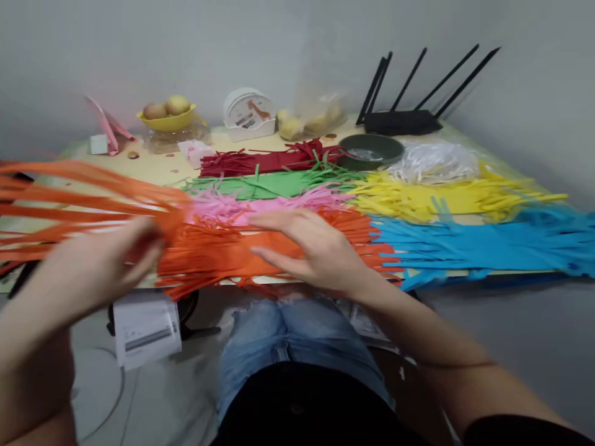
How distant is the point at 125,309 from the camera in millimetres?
527

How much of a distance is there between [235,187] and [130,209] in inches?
14.14

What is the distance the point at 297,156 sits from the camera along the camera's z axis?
0.64 m

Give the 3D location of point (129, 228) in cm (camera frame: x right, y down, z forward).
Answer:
(-13.4, 0.6, 13.0)

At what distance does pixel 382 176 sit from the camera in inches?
21.68

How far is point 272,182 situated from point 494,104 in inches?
34.05

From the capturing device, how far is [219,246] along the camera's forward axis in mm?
403

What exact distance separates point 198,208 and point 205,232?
3.22 inches

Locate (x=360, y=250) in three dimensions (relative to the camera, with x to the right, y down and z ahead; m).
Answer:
(0.121, 0.074, 0.454)

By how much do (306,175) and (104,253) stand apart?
535mm

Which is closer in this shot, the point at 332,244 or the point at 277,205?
the point at 332,244

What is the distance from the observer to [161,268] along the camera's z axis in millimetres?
360

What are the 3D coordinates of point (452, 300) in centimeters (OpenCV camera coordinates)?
(62.0, 43.4, 103.8)

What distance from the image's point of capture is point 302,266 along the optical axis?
7.81 inches

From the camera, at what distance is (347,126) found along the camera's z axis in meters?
0.79

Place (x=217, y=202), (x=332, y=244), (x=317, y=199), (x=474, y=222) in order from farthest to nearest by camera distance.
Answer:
1. (x=474, y=222)
2. (x=317, y=199)
3. (x=217, y=202)
4. (x=332, y=244)

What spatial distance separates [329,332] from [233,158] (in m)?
0.67

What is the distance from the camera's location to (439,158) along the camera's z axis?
54.5 cm

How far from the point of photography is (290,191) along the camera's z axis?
531mm

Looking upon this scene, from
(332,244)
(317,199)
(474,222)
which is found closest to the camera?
(332,244)

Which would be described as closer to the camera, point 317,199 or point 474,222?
point 317,199

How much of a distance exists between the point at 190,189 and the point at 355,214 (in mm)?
430

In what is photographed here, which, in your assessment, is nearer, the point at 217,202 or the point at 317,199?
the point at 217,202
